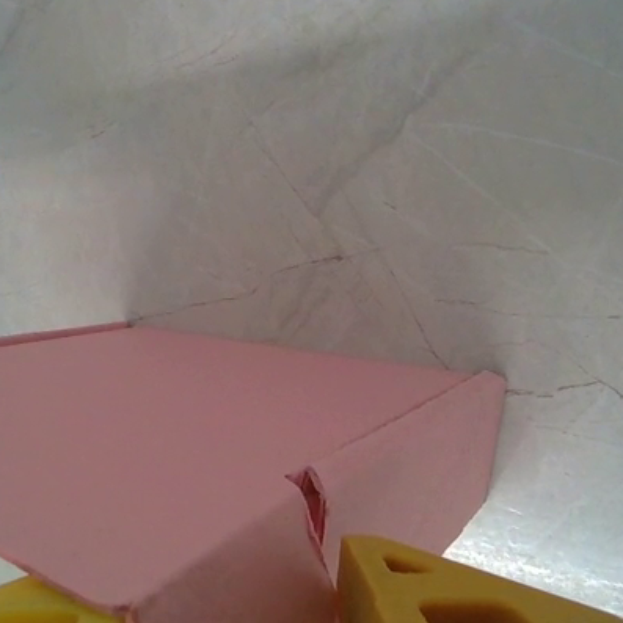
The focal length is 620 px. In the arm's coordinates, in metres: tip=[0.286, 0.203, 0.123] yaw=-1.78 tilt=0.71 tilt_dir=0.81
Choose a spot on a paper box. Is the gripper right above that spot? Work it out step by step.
Paper box: at (182, 479)
Where the gripper would land: (467, 423)
Error right in the image ≈ -0.009 m
Error up in the image ≈ 0.013 m (measured in the arm's xy plane; from this camera angle, the point appears below the landing spot)
Image right, in the arm's axes = (cos(yaw), sin(yaw)) = (cos(-1.78), sin(-1.78)) = (-0.208, -0.978)
Image up, in the arm's axes = (-sin(yaw), cos(yaw)) = (0.978, -0.208)
Move = error right × image right + error up × image up = -0.009 × (-0.208, -0.978) + 0.013 × (0.978, -0.208) = (0.015, 0.006) m
Goal = tip + move = (0.286, 0.203) + (0.015, 0.006) = (0.301, 0.209) m
Length of the move = √(0.015² + 0.006²) = 0.016 m
Lined up (within 0.02 m)? 0.016 < 0.02, so yes
